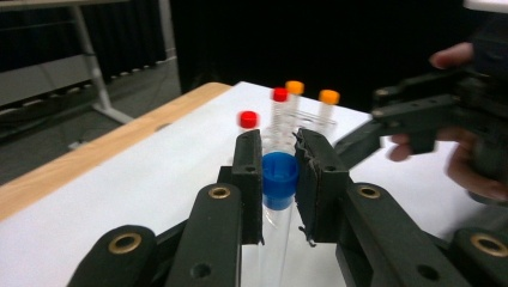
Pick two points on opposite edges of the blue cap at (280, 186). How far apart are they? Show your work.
Actual size ≈ 2.2 cm
Edges: (280, 152), (280, 209)
Apparent size = 209 - 152 = 57 px
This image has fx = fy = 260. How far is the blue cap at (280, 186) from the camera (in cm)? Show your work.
Distance from the camera = focal length · actual size / apparent size = 260 · 2.2 / 57 = 10.0 cm
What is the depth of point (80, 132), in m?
1.57
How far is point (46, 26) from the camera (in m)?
1.62
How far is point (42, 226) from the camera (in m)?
0.29
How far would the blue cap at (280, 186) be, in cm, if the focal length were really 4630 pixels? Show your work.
Distance from the camera = focal length · actual size / apparent size = 4630 · 2.2 / 57 = 178.7 cm
